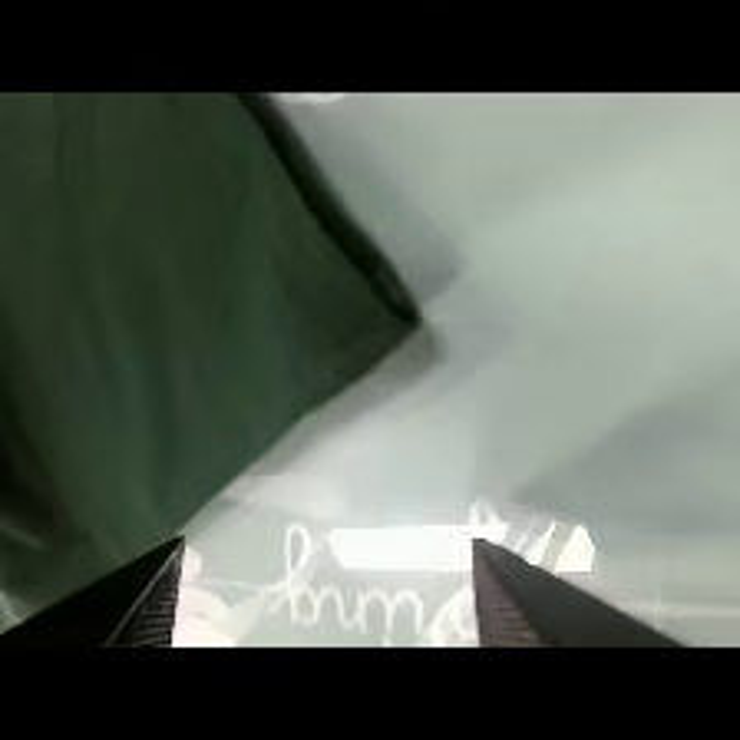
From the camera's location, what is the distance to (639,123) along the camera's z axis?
12.0 cm

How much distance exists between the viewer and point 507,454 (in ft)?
0.561

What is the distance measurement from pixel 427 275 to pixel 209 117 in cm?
6.2

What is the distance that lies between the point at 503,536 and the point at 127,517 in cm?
15.7

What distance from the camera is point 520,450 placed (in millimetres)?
168

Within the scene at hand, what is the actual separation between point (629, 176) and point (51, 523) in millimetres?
264

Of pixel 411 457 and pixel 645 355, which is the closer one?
pixel 645 355

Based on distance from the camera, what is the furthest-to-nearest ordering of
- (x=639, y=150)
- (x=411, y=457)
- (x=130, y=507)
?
(x=130, y=507) → (x=411, y=457) → (x=639, y=150)

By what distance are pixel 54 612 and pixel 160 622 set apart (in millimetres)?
34

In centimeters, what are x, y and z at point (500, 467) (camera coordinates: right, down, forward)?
(4.1, 1.3, 17.4)

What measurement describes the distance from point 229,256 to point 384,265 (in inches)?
1.74

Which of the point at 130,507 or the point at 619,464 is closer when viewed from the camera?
the point at 619,464

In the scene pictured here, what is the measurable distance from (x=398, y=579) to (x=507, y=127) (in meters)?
0.130

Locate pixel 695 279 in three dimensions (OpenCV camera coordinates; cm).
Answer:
(6.2, -2.2, 12.6)

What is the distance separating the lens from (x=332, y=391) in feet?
0.629

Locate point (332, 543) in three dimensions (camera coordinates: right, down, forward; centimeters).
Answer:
(0.3, 4.0, 22.9)

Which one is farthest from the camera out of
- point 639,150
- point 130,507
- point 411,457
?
point 130,507

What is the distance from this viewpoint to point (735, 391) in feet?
0.431

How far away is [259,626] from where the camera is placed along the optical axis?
0.284m

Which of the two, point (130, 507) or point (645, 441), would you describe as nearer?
point (645, 441)

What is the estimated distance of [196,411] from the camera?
22.9cm

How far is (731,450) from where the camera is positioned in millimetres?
137

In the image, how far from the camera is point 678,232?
0.124m
